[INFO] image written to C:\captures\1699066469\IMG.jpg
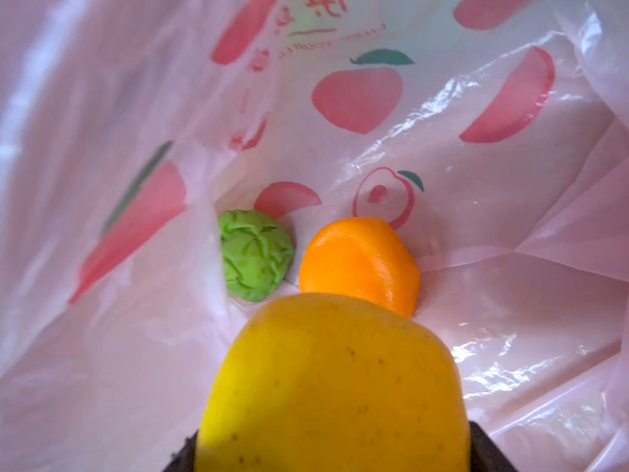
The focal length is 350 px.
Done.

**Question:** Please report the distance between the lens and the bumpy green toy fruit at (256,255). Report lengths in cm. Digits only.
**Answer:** 25.5

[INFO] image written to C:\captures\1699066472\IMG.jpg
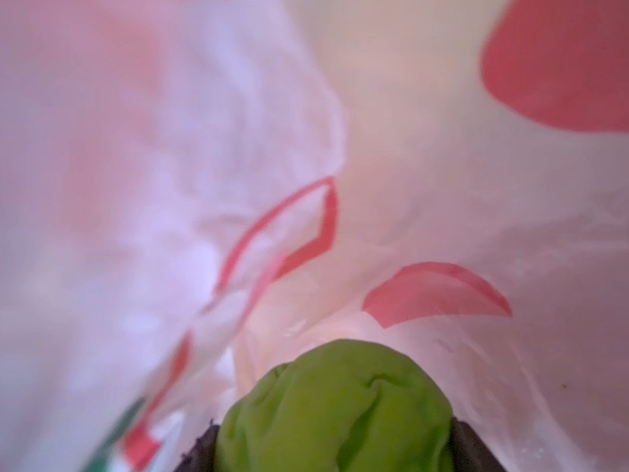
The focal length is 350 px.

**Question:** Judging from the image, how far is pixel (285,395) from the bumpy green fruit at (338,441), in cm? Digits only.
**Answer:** 1.5

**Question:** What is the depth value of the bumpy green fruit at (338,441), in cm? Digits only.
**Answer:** 6.9

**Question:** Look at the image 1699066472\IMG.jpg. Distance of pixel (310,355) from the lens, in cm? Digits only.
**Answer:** 8.5

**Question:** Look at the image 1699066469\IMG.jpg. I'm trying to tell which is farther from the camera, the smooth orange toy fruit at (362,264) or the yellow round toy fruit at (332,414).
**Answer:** smooth orange toy fruit

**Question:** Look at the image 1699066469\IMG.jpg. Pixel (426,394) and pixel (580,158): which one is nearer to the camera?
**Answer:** pixel (426,394)

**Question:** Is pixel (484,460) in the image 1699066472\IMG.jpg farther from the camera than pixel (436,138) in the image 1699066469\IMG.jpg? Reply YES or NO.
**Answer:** NO

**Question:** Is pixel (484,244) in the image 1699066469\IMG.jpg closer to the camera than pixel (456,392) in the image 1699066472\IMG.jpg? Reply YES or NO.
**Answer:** NO

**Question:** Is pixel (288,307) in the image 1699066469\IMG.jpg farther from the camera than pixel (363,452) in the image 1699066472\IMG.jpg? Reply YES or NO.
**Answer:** YES

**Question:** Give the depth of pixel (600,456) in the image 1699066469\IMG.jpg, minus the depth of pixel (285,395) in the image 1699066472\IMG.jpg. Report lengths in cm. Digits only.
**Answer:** 6.9

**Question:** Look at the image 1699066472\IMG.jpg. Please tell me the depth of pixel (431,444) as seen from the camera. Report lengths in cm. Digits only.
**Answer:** 7.4

